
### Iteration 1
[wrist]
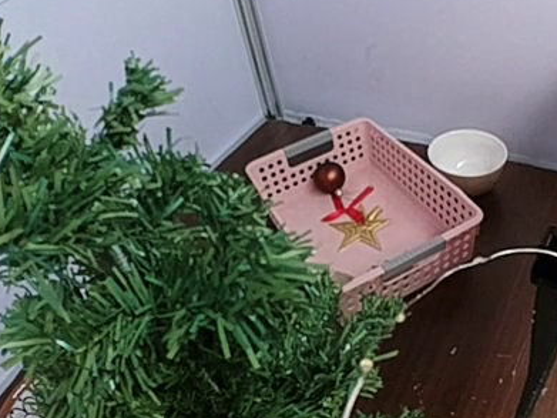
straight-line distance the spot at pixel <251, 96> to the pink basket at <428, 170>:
0.478 metres
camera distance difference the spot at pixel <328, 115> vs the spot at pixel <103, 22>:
0.304 metres
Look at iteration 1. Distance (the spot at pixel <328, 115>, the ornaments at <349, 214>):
0.340 metres
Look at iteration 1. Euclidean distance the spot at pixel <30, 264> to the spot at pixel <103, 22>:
0.635 metres

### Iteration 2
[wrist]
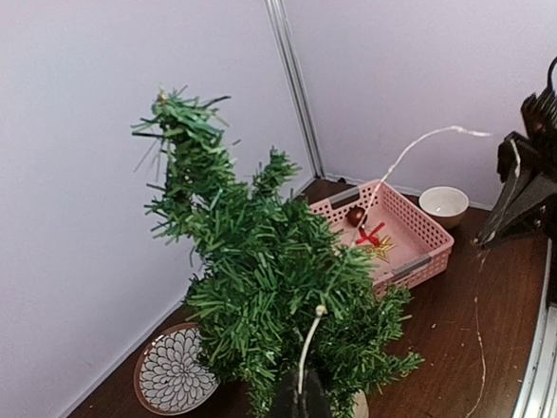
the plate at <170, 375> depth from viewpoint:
0.547 metres
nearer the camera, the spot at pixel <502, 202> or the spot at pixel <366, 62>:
The spot at pixel <502, 202>
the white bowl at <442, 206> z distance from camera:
0.689 metres
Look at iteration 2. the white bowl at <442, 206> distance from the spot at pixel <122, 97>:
0.751 metres

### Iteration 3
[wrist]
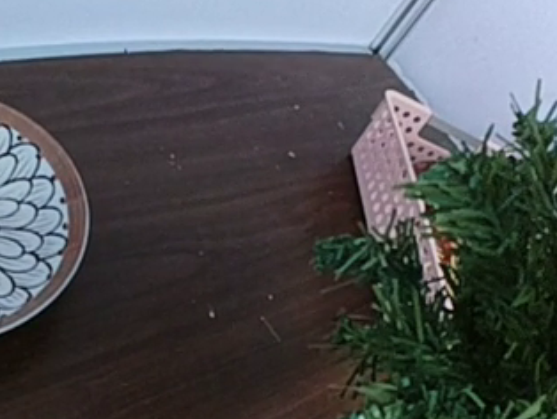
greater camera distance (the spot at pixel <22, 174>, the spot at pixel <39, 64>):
The spot at pixel <39, 64>
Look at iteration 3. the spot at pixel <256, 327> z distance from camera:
0.436 metres
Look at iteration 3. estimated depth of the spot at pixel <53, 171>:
0.393 metres
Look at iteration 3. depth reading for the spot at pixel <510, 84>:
0.807 metres
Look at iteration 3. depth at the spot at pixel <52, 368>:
0.334 metres
